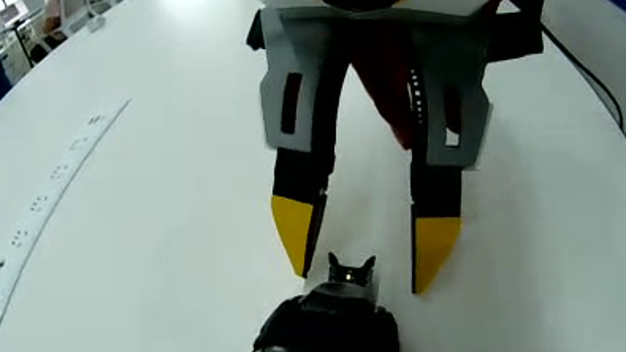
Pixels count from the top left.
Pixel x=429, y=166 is 2.7 inches above the work surface.
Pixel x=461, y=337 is 0.0 inches above the work surface.
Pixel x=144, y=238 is 0.0 inches above the work surface.
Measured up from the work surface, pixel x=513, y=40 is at 4.6 inches.
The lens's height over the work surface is 6.7 inches.
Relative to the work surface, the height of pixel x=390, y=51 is 4.1 inches.
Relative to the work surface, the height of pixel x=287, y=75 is 3.9 inches.
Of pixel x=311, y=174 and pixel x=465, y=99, pixel x=465, y=99 is higher.
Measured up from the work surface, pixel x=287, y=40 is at 4.5 inches.
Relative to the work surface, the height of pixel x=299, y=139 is 3.0 inches.
